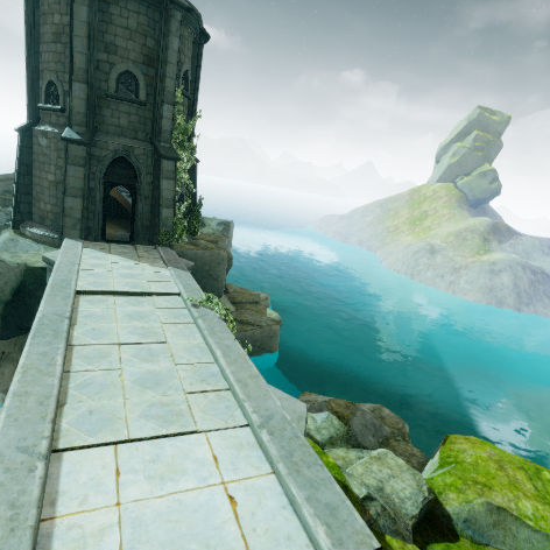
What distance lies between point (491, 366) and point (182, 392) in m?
34.2

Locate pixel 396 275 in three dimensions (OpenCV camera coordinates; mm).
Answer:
(14940, 140, 46034)

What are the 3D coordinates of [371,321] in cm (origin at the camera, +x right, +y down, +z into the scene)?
(1042, 505, 4045)

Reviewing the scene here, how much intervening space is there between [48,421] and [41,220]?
13542mm

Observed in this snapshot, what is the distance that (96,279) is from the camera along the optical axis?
11.2 m

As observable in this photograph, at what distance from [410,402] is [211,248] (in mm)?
23647

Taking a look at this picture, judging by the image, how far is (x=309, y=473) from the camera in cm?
500

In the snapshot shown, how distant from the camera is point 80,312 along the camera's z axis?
905 cm

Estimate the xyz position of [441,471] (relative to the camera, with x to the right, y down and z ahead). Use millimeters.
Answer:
(4161, 4935, 9235)

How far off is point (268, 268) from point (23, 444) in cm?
5669

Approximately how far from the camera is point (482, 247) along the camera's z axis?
45.4m

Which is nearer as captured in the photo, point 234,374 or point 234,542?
point 234,542

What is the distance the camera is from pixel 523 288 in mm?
39155

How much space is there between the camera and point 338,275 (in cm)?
5656

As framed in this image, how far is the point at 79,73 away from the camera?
13.9 m

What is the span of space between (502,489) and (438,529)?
176 cm

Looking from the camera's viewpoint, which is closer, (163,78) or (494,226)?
(163,78)

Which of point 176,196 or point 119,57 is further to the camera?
point 176,196

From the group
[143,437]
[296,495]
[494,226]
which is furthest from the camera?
[494,226]

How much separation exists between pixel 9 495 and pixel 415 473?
801 cm

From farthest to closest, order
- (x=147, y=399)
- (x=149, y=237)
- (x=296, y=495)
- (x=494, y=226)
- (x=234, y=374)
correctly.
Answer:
(x=494, y=226)
(x=149, y=237)
(x=234, y=374)
(x=147, y=399)
(x=296, y=495)

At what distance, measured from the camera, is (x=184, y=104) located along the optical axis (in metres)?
17.3

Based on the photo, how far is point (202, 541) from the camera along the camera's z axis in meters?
4.05
